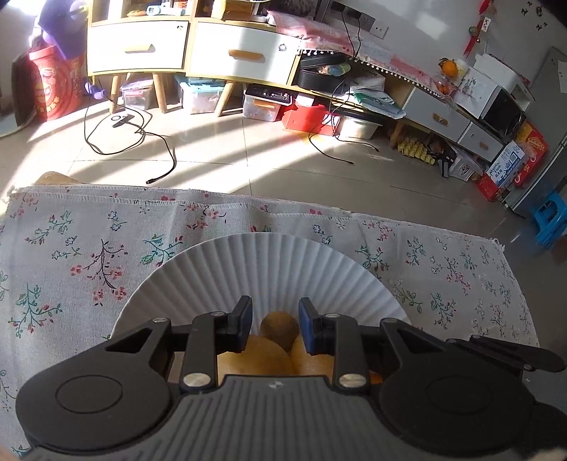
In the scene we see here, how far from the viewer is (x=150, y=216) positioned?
0.551ft

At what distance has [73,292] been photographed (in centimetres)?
12.0

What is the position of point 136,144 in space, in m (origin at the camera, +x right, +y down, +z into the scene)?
(-0.366, -0.258, 0.593)

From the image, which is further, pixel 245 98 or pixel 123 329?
pixel 245 98

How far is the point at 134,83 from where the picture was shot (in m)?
0.614

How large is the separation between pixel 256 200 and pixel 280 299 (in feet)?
0.280

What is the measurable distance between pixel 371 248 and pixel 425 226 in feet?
0.340

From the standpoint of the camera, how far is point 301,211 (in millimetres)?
206

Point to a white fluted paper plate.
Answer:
(262,269)

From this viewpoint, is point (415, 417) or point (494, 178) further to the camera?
point (494, 178)

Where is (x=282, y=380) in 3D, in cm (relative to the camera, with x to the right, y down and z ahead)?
(0.2, 3.5, 6.0)

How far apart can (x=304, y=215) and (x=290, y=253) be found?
6.0cm

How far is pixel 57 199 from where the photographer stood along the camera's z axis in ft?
0.497

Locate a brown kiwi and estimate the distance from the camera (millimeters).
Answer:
(279, 329), 126 millimeters

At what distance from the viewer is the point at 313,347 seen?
0.092 m

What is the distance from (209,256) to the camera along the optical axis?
0.135m

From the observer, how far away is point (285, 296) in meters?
0.148

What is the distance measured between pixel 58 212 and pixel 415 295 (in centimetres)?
29.0
